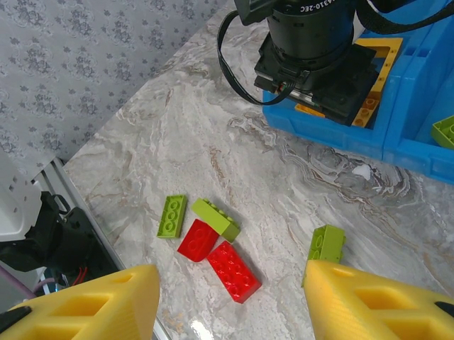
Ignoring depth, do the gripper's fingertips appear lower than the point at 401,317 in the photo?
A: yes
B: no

B

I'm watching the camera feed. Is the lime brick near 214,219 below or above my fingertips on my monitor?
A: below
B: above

B

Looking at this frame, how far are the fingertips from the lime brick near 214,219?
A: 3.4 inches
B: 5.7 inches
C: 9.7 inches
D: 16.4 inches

C

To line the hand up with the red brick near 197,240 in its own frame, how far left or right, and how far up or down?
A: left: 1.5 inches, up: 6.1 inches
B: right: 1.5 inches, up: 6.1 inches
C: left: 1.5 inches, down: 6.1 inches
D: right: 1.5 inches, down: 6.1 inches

C

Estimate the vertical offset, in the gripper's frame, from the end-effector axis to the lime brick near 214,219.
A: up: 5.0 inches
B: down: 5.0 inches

B

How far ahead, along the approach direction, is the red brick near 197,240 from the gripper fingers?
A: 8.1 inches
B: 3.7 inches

A

